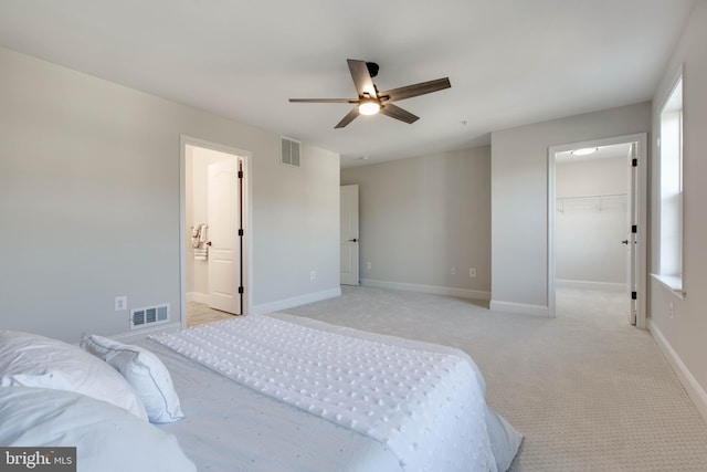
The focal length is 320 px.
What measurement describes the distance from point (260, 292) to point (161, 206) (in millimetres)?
1616

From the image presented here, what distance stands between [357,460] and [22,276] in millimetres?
3111

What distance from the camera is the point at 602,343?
10.2 feet

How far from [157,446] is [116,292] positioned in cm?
300

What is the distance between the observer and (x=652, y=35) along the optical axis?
233 cm

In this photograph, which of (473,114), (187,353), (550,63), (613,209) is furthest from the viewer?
(613,209)

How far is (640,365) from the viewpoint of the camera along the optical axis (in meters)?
2.60

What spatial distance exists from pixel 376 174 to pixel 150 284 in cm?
450

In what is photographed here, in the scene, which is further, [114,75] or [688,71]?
[114,75]

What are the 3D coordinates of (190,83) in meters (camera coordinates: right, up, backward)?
(-1.52, 1.42, -2.95)

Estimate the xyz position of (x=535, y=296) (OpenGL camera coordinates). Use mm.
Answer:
(2376, -794, -4129)

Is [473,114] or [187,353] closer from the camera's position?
[187,353]

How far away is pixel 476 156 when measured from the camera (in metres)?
5.30

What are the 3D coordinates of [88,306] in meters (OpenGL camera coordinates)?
(-2.33, -0.62, -2.78)

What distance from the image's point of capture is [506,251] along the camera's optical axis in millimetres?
4348

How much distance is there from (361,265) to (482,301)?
2.55 metres

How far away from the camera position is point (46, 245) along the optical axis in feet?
8.43

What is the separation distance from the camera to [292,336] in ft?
5.39

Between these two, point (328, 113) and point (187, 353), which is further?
point (328, 113)

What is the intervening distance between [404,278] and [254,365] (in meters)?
5.07

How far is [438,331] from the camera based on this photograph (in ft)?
11.5

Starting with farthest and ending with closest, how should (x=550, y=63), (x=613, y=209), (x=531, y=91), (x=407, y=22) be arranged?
1. (x=613, y=209)
2. (x=531, y=91)
3. (x=550, y=63)
4. (x=407, y=22)

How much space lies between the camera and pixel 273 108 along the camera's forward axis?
140 inches
